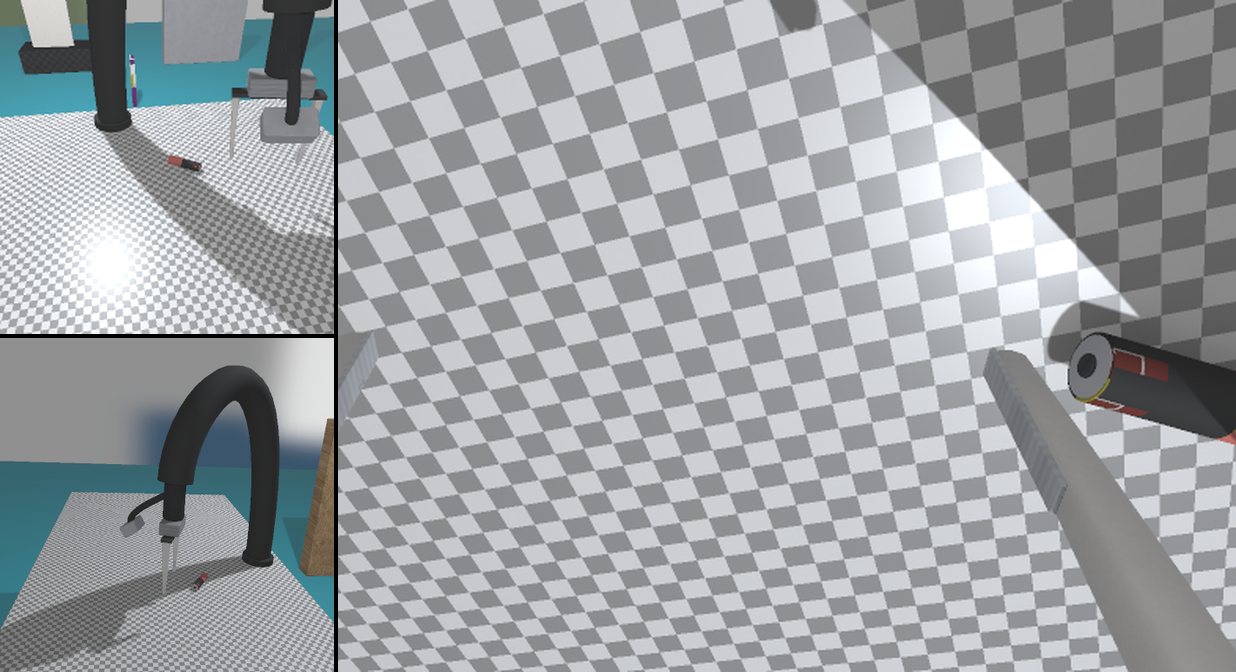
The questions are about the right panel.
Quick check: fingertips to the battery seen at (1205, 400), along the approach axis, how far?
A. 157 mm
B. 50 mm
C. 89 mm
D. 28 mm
B.
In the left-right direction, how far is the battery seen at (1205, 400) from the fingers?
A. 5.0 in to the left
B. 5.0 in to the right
B.
